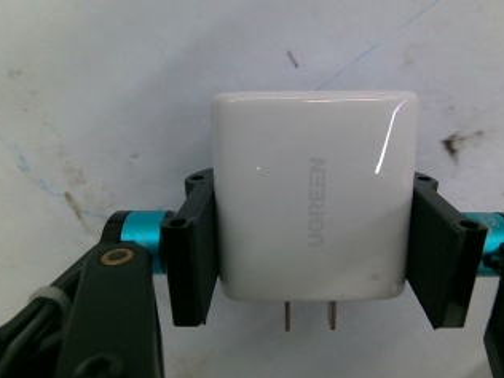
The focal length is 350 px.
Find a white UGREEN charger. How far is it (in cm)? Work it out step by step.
Location: (315, 147)
Opposite edges: (315, 93), (315, 300)
Apparent size = 300 - 93 = 207 px
Real size ≈ 5.0 cm
Distance from the camera = focal length · real size / apparent size = 350 · 5.0 / 207 = 8.5 cm
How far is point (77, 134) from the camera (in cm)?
11.0
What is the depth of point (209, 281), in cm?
8.2
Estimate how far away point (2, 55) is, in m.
0.105
